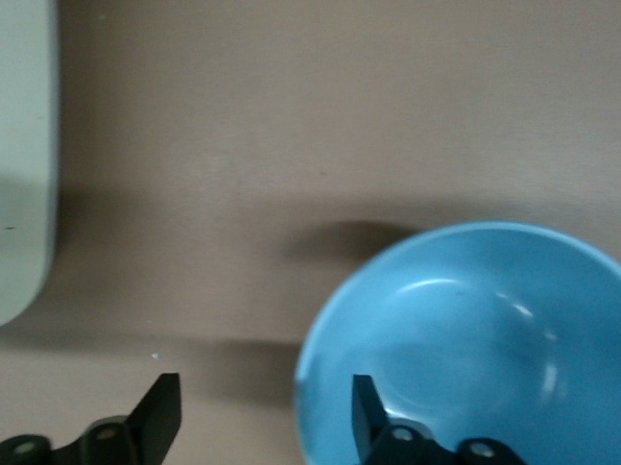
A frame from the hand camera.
### In camera terms, does the TCP go up or down to point at the blue bowl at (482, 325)?
up

### What's the left-right separation from the fingertips to the blue bowl (cm)?
right by 9.9 centimetres

